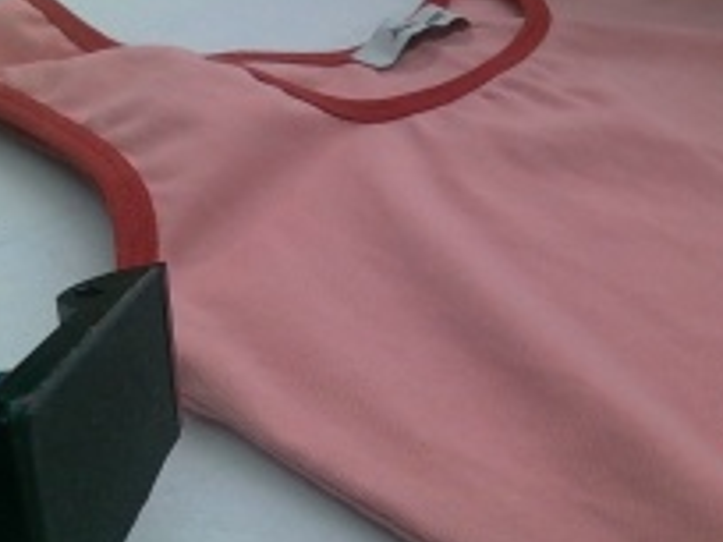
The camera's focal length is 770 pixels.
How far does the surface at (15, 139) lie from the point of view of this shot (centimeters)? Around 22.4 centimeters
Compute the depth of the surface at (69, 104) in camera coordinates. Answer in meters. Around 0.217 meters
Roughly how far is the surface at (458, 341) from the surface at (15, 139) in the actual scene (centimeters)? Around 14.1 centimeters
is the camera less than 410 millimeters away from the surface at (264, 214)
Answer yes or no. Yes
